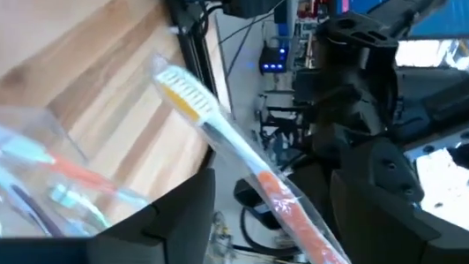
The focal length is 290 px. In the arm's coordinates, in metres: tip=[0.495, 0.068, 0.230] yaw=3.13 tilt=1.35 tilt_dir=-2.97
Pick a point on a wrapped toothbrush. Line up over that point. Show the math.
Wrapped toothbrush: at (238, 162)
Going straight down, the gripper lands: left of the picture
Error right in the picture ≈ 0.018 m
Error up in the picture ≈ 0.000 m
Picture right, in the arm's axes = (cos(yaw), sin(yaw)) = (cos(3.13), sin(3.13)) = (-1.000, 0.012)
Picture up, in the arm's axes = (-sin(yaw), cos(yaw)) = (-0.012, -1.000)
Move = error right * picture right + error up * picture up = 0.018 * (-1.000, 0.012) + 0.000 * (-0.012, -1.000) = (-0.018, 0.000) m
Target = tip + move = (0.495, 0.068) + (-0.018, 0.000) = (0.477, 0.068) m
Distance to move = sqrt((-0.018)^2 + 0.000^2) = 0.018 m
Already lined up (within 0.02 m)? 0.018 < 0.02, so yes
